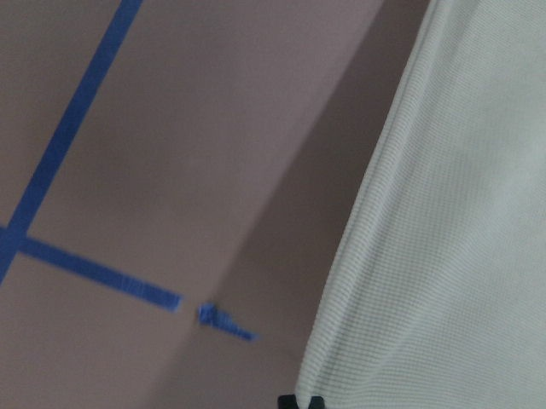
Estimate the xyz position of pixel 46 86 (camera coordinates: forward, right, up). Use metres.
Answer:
(0.208, -0.119, 0.063)

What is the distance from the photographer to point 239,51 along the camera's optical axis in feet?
0.74

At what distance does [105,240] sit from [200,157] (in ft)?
0.22

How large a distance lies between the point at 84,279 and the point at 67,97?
0.318 ft

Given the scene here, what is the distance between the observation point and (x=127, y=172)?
21.4cm

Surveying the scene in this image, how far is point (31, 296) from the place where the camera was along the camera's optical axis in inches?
8.09

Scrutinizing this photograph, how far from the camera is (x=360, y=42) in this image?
237 mm

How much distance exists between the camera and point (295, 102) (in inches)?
9.05

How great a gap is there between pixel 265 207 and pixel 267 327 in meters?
0.07

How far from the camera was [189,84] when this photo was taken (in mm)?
220

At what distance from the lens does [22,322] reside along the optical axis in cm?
20.5

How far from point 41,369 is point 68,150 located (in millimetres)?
116

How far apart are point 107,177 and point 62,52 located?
0.07m

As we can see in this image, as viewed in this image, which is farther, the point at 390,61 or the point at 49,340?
the point at 390,61

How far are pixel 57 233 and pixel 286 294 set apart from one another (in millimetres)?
127

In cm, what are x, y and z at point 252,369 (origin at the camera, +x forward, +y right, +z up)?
(22.4, -1.2, -9.2)

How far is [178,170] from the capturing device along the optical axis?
0.22 meters

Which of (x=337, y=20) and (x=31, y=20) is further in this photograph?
(x=337, y=20)

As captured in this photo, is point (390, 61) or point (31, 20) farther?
point (390, 61)

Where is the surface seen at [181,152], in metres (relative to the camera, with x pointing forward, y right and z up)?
(0.219, -0.051, 0.030)

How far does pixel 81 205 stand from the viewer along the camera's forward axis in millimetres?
210
